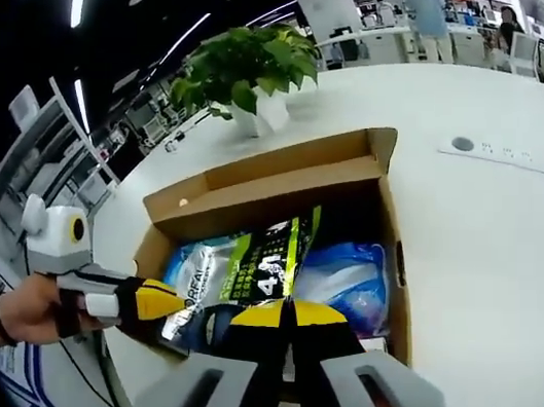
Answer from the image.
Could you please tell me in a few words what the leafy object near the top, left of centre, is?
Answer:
A green potted plant
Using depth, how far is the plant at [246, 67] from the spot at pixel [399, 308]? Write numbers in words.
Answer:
nineteen inches
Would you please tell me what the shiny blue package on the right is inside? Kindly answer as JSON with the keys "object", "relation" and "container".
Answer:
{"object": "blue package", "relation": "in", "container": "cardboard box"}
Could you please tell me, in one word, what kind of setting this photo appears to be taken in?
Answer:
Office
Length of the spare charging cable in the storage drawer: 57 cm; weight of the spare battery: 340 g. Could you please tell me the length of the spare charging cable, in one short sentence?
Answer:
The spare charging cable is 57 cm long.
